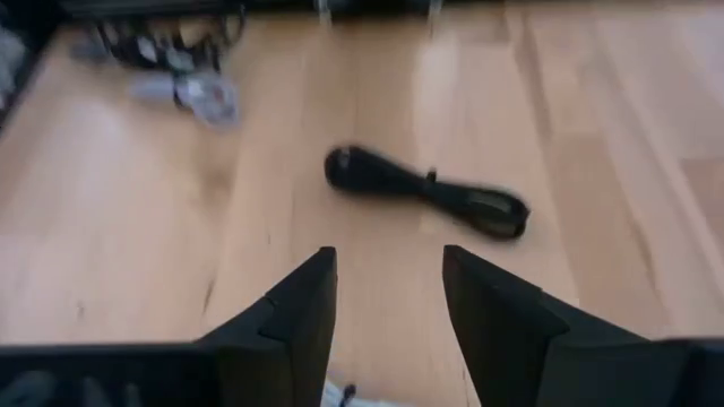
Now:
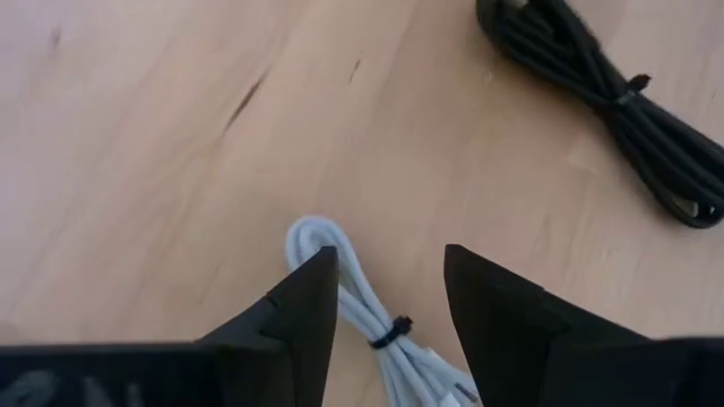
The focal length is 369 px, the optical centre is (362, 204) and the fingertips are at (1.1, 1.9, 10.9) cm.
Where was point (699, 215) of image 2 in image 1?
[516, 230]
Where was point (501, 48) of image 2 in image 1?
[348, 190]
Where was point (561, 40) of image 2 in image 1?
[378, 171]
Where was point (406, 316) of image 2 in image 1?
[351, 384]
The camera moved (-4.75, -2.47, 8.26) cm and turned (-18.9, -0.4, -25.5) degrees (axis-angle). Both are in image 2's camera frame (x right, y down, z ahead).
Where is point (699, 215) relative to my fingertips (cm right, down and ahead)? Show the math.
In image 1: (516, 230)
Lens distortion: small
Corrected for the turn = (516, 230) rotated by (18.9, 0.4, 25.5) degrees = (520, 176)
Disparity in x = 520 - 699 = -179 px
Pixels from centre = 520 - 362 = 158 px
Depth = (focal length × move right - pixels from centre × move ahead) / disparity = (369 × (-4.75) - 158 × 8.26) / (-179) = (-1752.75 - 1305.08) / (-179) = -3057.83 / (-179) = 17.1 cm
Right of the camera ≈ 15.9 cm
Down from the camera ≈ 0.5 cm
Offset = (right, down, depth) - fingertips = (15.9, 0.5, 17.1) - (1.1, 1.9, 10.9) = (14.8, -1.4, 6.2) cm
Between the fingers? no
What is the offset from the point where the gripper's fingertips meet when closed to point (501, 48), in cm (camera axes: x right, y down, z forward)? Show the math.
In image 1: (348, 190)
Lens distortion: small
Corrected for the turn = (348, 190) rotated by (18.9, 0.4, 25.5) degrees = (386, 62)
Disparity in x = 386 - 501 = -115 px
Pixels from centre = 386 - 362 = 24 px
Depth = (focal length × move right - pixels from centre × move ahead) / disparity = (369 × (-4.75) - 24 × 8.26) / (-115) = (-1752.75 - 198.24) / (-115) = -1950.99 / (-115) = 17.0 cm
Right of the camera = (x - centre x) × depth / focal length = (501 - 362) × 17.0 / 369 = 6.4 cm
Down from the camera = (y - centre y) × depth / focal length = (48 - 204) × 17.0 / 369 = -7.2 cm
Offset = (right, down, depth) - fingertips = (6.4, -7.2, 17.0) - (1.1, 1.9, 10.9) = (5.3, -9.1, 6.1) cm
Between the fingers? no
